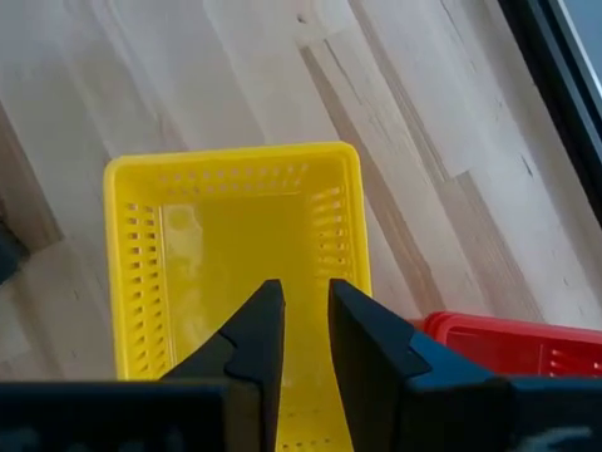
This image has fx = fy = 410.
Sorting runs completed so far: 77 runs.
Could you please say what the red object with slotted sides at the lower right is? It appears to be a red plastic basket.
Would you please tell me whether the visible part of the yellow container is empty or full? It looks empty.
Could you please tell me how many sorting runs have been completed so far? So far, 77 runs have been completed.
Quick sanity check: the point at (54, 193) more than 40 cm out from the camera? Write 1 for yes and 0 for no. 0
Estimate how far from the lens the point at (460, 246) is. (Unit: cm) About 27.1 cm
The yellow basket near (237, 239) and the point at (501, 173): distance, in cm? About 17.7 cm
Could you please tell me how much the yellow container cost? I'm sorry, but I can't tell its price from a photo.
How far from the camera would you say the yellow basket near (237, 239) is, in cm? About 24.4 cm
